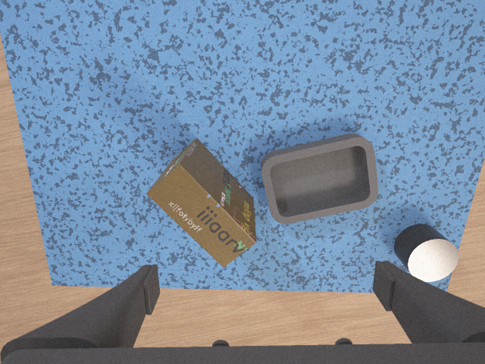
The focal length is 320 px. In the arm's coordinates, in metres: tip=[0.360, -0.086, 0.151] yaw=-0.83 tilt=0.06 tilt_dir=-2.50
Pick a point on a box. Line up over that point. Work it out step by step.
Box: at (207, 203)
Spot straight below the gripper: (254, 165)
Offset right in the picture ≈ -0.037 m
Offset up in the picture ≈ -0.002 m
Picture right, in the arm's axes = (cos(yaw), sin(yaw)) = (cos(-0.83), sin(-0.83)) = (0.675, -0.738)
Picture up, in the arm's axes = (-sin(yaw), cos(yaw)) = (0.738, 0.675)
Move = offset right × picture right + offset up × picture up = -0.037 × (0.675, -0.738) + (-0.002) × (0.738, 0.675) = (-0.026, 0.026) m
Goal = tip + move = (0.360, -0.086) + (-0.026, 0.026) = (0.334, -0.060) m
Distance to move = √((-0.026)² + 0.026²) = 0.037 m
Lined up to begin with (within 0.02 m)? 0.037 ≥ 0.02, so no
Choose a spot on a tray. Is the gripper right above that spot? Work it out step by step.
Tray: at (320, 178)
Spot straight below the gripper: (254, 165)
Offset right in the picture ≈ 0.066 m
Offset up in the picture ≈ -0.015 m
Picture right, in the arm's axes = (cos(yaw), sin(yaw)) = (cos(-0.83), sin(-0.83)) = (0.675, -0.738)
Picture up, in the arm's axes = (-sin(yaw), cos(yaw)) = (0.738, 0.675)
Move = offset right × picture right + offset up × picture up = 0.066 × (0.675, -0.738) + (-0.015) × (0.738, 0.675) = (0.033, -0.059) m
Goal = tip + move = (0.360, -0.086) + (0.033, -0.059) = (0.393, -0.145) m
Distance to move = √(0.033² + (-0.059)²) = 0.068 m
Lined up (within 0.02 m)? 0.068 ≥ 0.02, so no
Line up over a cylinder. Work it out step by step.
Cylinder: at (426, 253)
Spot straight below the gripper: (254, 165)
Offset right in the picture ≈ 0.169 m
Offset up in the picture ≈ -0.083 m
Picture right, in the arm's axes = (cos(yaw), sin(yaw)) = (cos(-0.83), sin(-0.83)) = (0.675, -0.738)
Picture up, in the arm's axes = (-sin(yaw), cos(yaw)) = (0.738, 0.675)
Move = offset right × picture right + offset up × picture up = 0.169 × (0.675, -0.738) + (-0.083) × (0.738, 0.675) = (0.053, -0.181) m
Goal = tip + move = (0.360, -0.086) + (0.053, -0.181) = (0.413, -0.267) m
Distance to move = √(0.053² + (-0.181)²) = 0.189 m
Lined up to begin with (within 0.02 m)? 0.189 ≥ 0.02, so no
